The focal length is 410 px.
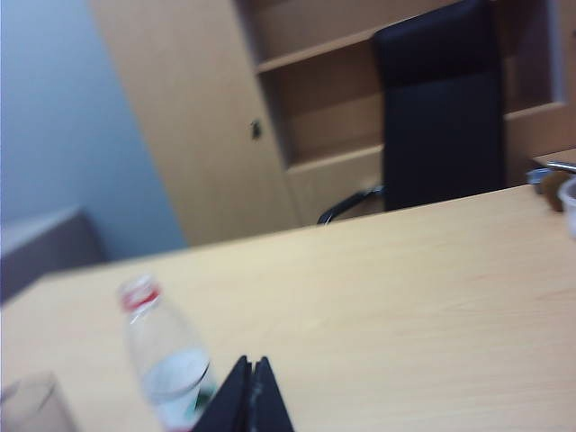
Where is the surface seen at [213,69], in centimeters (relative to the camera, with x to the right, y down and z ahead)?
(-28.4, -51.8, 146.6)

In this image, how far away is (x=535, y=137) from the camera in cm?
145.1

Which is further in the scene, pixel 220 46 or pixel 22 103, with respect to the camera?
pixel 22 103

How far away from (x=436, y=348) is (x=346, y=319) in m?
0.141

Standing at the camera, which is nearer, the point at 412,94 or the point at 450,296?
the point at 450,296

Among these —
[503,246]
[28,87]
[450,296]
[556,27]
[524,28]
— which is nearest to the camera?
[450,296]

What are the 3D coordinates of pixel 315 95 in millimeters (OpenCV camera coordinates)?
(103, -547, 1886)

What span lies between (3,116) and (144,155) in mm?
747

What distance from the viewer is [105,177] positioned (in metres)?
2.141

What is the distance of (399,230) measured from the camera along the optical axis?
84.4 cm

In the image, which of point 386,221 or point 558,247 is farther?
point 386,221

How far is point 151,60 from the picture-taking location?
4.845 feet

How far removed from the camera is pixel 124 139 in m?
2.053

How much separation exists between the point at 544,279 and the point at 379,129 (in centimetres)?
142.4

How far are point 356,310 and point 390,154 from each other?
0.886m

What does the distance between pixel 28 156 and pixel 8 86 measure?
0.350 meters

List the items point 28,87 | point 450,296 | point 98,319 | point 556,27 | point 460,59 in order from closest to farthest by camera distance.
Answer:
point 450,296
point 98,319
point 460,59
point 556,27
point 28,87

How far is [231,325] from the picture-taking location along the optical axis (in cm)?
67.5

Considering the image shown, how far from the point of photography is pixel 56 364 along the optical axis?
0.709m

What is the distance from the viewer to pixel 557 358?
0.440 metres

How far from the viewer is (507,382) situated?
1.408 ft

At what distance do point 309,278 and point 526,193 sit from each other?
48.9 cm

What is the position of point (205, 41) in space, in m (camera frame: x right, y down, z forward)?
(-0.305, -0.603, 1.435)
